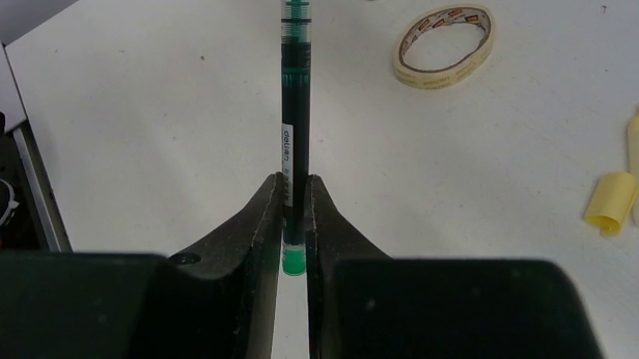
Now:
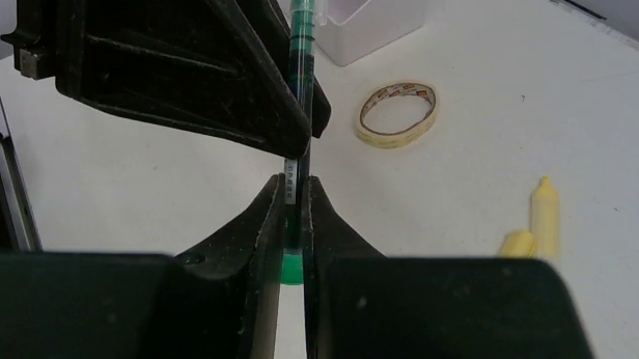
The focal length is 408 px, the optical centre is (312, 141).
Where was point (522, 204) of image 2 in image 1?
[614, 140]
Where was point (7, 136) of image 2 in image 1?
[25, 119]
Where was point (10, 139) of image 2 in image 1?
[28, 122]
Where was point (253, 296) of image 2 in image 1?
on the gripper
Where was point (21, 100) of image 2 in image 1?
[34, 80]
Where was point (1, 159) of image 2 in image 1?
[21, 144]
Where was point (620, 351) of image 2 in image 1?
out of view
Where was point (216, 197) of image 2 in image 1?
[241, 164]
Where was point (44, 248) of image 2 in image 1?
[68, 233]
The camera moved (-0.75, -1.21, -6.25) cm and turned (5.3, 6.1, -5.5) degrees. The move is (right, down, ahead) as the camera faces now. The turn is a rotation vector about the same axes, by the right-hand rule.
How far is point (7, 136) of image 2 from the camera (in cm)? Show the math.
In image 1: (25, 119)
Lens distortion: small
With the camera's turn undone = (25, 119) rotated by (-5.3, -6.1, 5.5) degrees = (-42, 125)
Parallax in x = -42 - 7 = -49 px
Pixels from centre = -42 - 312 = -354 px
Depth = (focal length × move right - pixels from centre × move ahead) / parallax = (408 × (-0.75) - (-354) × (-6.25)) / (-49) = (-306 - 2212.5) / (-49) = -2518.5 / (-49) = 51.4 cm
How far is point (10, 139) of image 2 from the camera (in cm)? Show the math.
In image 1: (28, 122)
Lens distortion: small
With the camera's turn undone = (28, 122) rotated by (-5.3, -6.1, 5.5) degrees = (-39, 128)
Parallax in x = -39 - 10 = -49 px
Pixels from centre = -39 - 312 = -351 px
Depth = (focal length × move right - pixels from centre × move ahead) / parallax = (408 × (-0.75) - (-351) × (-6.25)) / (-49) = (-306 - 2193.75) / (-49) = -2499.75 / (-49) = 51.0 cm
